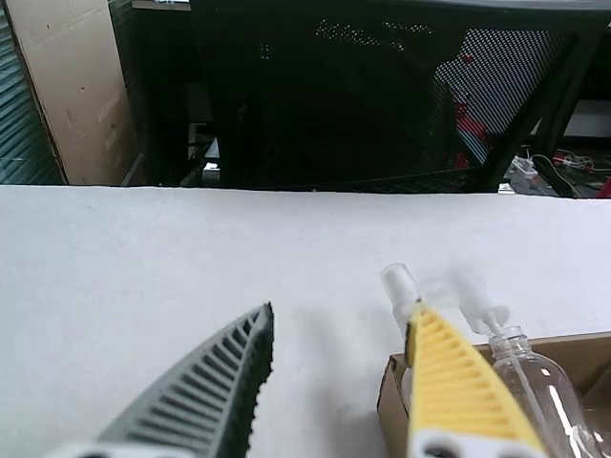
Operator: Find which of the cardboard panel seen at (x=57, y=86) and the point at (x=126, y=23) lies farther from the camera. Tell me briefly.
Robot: the point at (x=126, y=23)
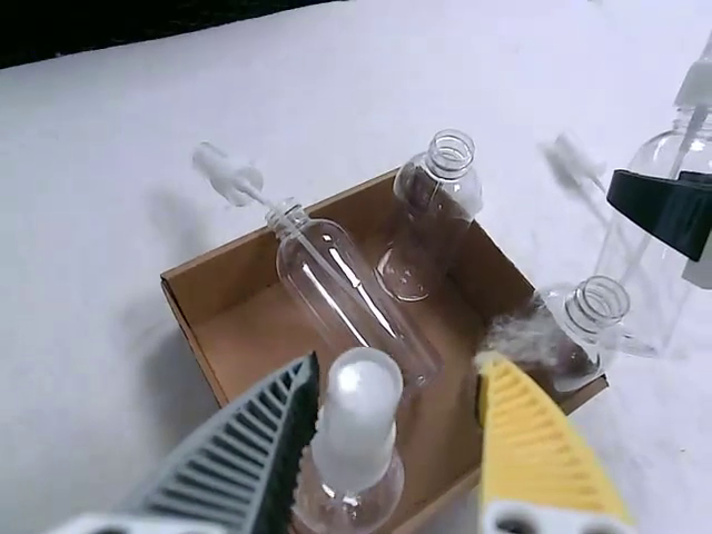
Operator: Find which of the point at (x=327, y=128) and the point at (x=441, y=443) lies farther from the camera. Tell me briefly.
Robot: the point at (x=327, y=128)
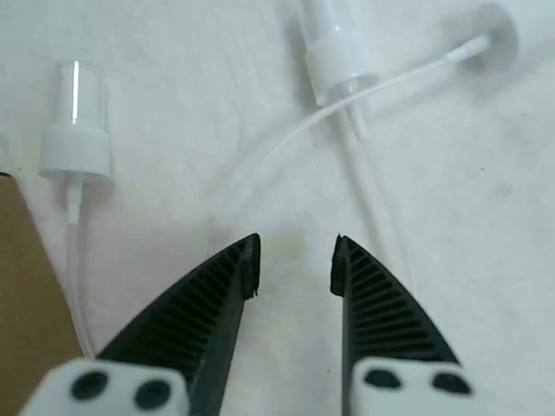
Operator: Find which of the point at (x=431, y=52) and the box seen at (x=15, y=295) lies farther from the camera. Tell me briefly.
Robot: the point at (x=431, y=52)
